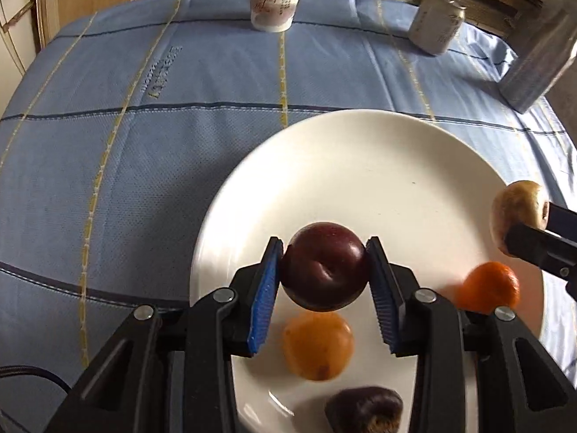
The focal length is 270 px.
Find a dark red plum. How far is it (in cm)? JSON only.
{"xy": [325, 271], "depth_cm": 10.2}
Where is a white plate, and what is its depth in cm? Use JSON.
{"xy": [370, 161], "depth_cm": 20.6}
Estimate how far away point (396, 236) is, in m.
0.186
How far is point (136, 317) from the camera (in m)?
0.060
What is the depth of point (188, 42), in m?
0.259
